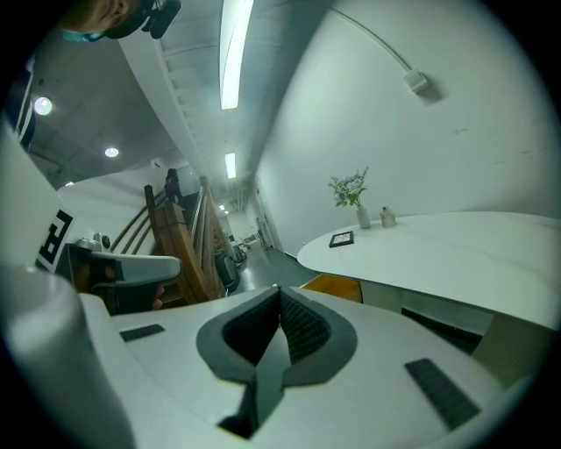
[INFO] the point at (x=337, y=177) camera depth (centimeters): 93.8
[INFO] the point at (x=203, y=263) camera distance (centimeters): 123.4
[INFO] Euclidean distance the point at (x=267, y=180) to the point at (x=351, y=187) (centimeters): 212.4
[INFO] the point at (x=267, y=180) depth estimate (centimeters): 252.5
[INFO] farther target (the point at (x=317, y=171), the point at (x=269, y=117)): point at (x=269, y=117)
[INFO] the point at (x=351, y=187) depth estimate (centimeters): 58.3
